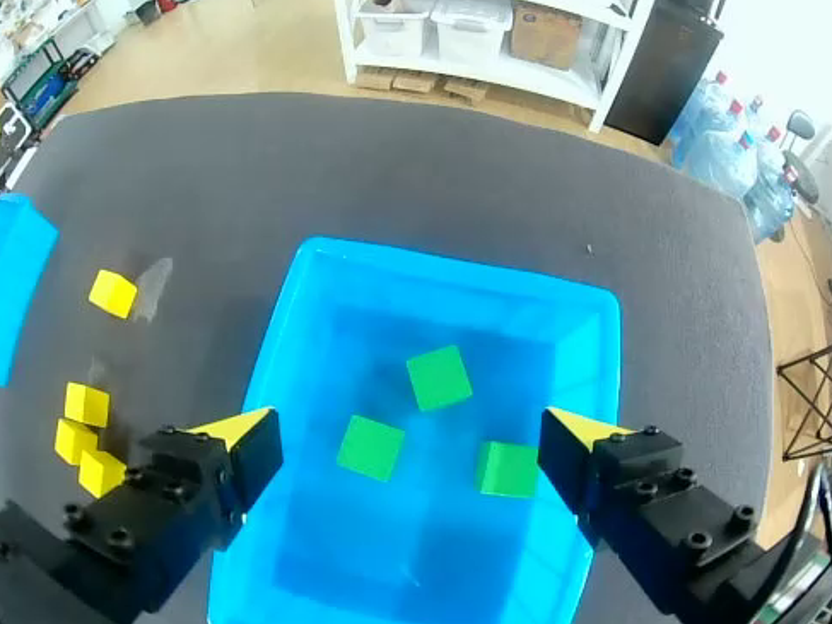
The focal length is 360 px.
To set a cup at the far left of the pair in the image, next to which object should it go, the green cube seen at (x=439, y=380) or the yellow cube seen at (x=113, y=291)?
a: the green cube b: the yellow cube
b
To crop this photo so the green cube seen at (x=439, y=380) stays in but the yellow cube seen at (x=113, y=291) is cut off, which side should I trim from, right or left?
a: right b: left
b
